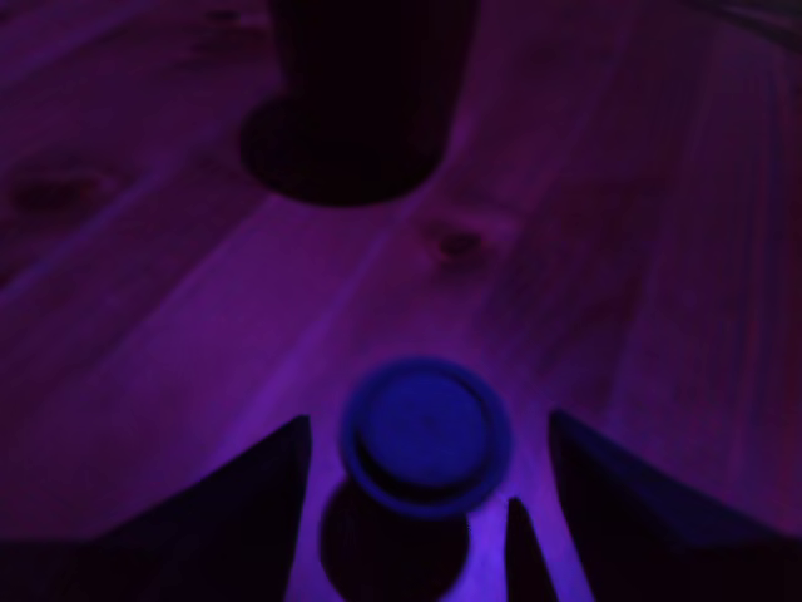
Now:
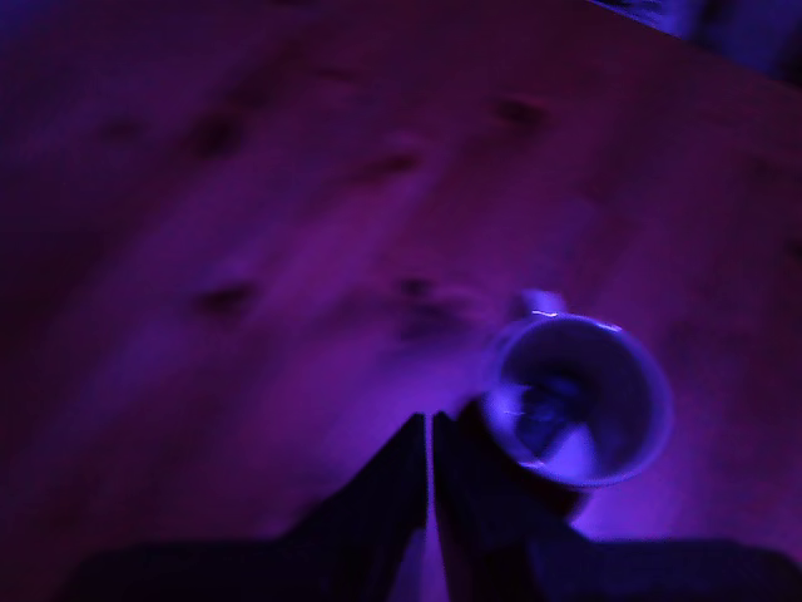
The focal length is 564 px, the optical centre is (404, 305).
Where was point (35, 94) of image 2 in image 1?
out of view
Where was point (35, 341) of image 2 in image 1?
out of view
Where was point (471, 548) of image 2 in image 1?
on the gripper
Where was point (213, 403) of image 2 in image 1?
out of view
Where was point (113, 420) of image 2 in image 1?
out of view
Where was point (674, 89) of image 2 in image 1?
out of view
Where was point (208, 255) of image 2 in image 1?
out of view
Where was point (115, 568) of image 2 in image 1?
on the gripper
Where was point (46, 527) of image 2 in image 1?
out of view
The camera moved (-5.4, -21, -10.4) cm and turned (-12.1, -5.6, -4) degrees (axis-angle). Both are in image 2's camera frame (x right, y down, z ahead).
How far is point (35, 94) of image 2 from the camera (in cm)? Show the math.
Same point in image 1: out of view, so can't triangulate
Depth by eye ≈ 44.2 cm
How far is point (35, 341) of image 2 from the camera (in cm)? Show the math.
Same point in image 1: out of view, so can't triangulate
Depth by eye ≈ 35.2 cm
